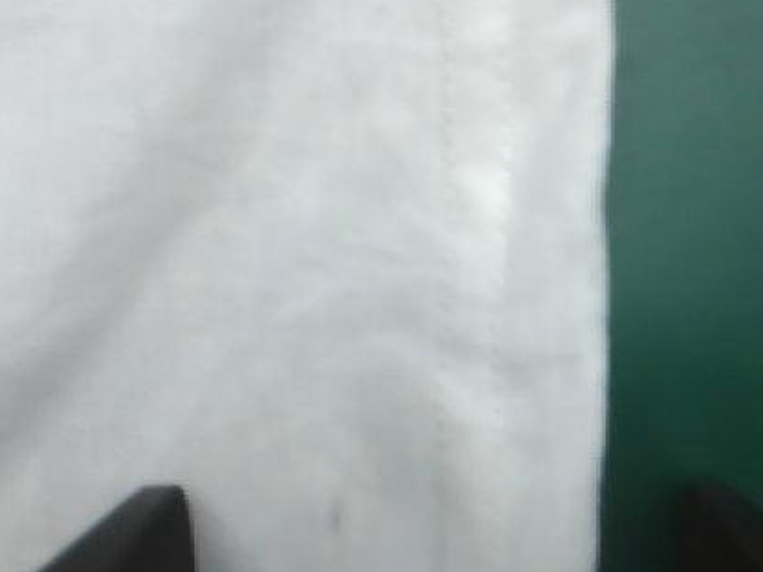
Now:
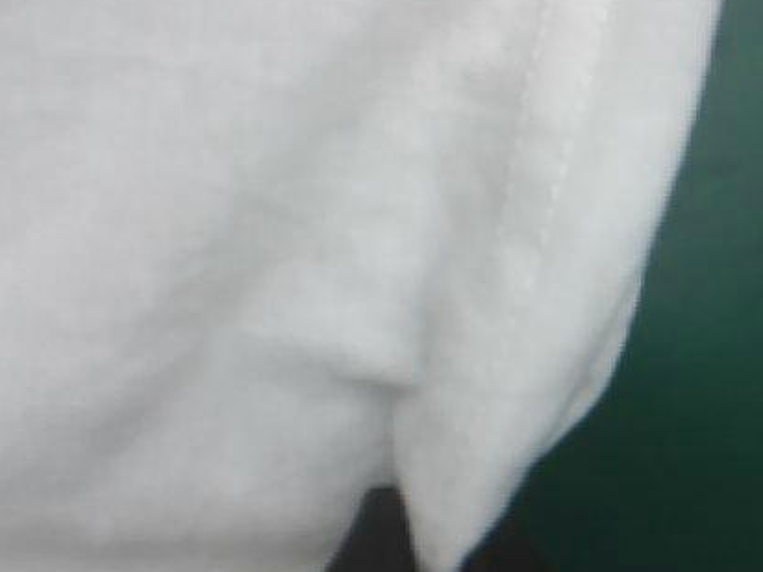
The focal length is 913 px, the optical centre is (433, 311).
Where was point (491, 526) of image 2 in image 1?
moved
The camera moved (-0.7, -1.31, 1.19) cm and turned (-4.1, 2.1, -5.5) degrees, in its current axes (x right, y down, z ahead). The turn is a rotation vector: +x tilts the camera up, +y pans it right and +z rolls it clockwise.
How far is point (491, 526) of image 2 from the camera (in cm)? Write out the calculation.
Same point in image 1: it moved, so can't triangulate
Depth ~ 10.0 cm
